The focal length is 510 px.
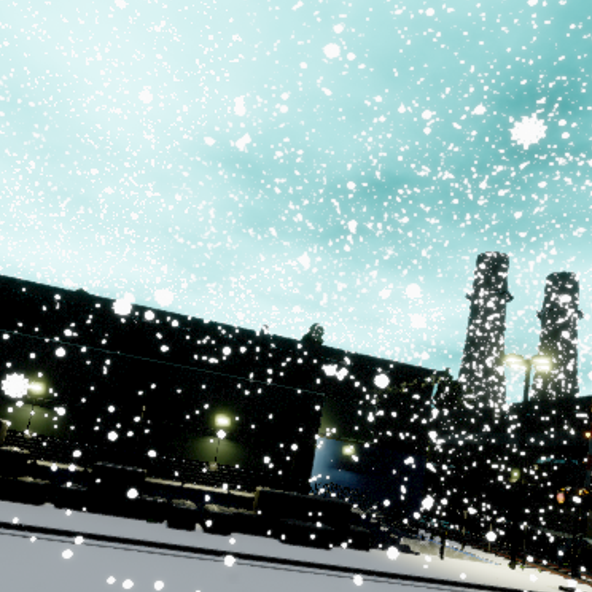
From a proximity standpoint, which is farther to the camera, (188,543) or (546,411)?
(546,411)

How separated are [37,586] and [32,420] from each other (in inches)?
494

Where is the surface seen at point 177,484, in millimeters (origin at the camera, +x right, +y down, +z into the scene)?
(-4923, 7930, 19981)

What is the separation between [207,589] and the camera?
11361 millimetres

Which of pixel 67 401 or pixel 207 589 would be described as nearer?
pixel 207 589

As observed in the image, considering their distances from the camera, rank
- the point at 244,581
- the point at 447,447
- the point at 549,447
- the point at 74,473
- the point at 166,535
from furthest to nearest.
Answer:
the point at 447,447
the point at 549,447
the point at 74,473
the point at 166,535
the point at 244,581

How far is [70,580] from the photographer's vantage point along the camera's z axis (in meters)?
10.3

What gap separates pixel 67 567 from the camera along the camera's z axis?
11220 mm

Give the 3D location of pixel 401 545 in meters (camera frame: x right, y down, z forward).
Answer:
(4.65, 11.12, 21.26)

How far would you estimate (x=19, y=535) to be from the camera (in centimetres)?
1341

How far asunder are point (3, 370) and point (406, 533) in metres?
22.6

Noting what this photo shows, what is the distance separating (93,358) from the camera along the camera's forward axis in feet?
71.6

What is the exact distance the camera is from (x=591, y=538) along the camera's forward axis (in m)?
26.3

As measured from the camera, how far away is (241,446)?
2248 centimetres

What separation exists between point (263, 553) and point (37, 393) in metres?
11.9

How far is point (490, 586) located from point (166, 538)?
450 inches

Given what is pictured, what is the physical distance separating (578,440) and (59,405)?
33.5m

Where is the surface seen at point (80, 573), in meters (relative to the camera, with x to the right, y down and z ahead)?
(-5.03, 6.51, 10.88)

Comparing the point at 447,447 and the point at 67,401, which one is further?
the point at 447,447

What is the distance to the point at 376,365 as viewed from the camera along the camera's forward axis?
33025 mm

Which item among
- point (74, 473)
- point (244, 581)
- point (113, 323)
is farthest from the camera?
point (113, 323)

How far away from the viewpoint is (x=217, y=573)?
42.9 ft

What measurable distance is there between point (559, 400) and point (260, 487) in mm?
27370
